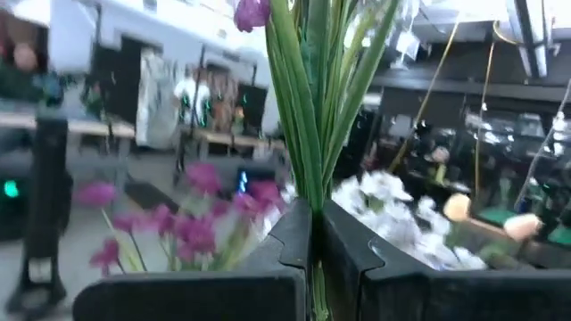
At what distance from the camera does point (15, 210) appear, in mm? 2039 mm.
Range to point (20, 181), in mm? 2044 mm.
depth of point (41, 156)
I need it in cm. 140.6 cm.
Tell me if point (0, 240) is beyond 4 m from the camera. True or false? False.
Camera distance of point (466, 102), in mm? 4128 mm.
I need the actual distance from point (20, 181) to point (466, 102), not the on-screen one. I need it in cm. 503.7 cm.
